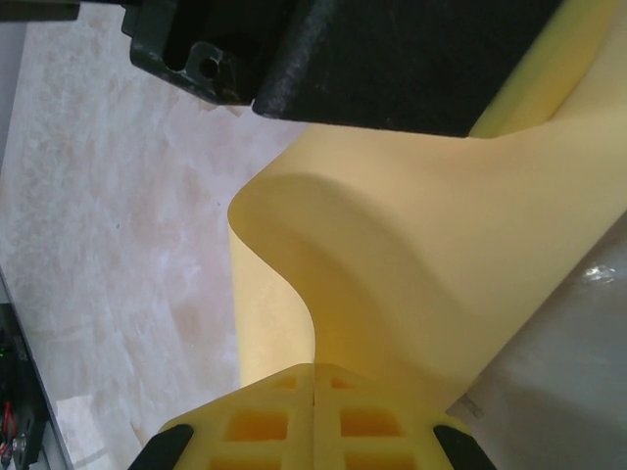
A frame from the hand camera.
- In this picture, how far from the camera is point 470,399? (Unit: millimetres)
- 96 mm from the camera.
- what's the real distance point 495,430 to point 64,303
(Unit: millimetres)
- That's roughly 330 mm.
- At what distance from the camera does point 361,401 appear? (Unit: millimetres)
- The depth is 71 mm.
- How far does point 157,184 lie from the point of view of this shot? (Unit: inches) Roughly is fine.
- Roughly 9 in.
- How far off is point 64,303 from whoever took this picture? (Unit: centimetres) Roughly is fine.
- That's 31 cm.
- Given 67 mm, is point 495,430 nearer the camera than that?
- No.
